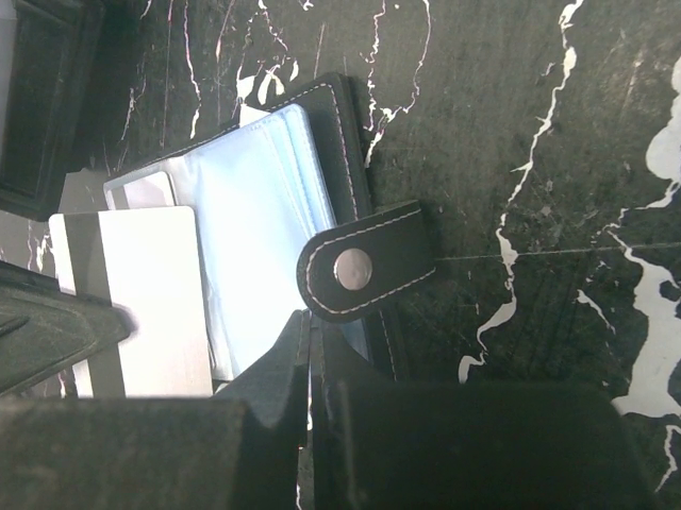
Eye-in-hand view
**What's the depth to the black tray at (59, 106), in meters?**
0.207 meters

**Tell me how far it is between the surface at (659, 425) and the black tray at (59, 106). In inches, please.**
9.9 inches

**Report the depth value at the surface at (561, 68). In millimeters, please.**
103 millimeters

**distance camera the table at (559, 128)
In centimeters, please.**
10.5 centimeters

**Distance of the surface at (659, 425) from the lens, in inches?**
4.1 inches

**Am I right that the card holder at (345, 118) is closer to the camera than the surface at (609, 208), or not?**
nope

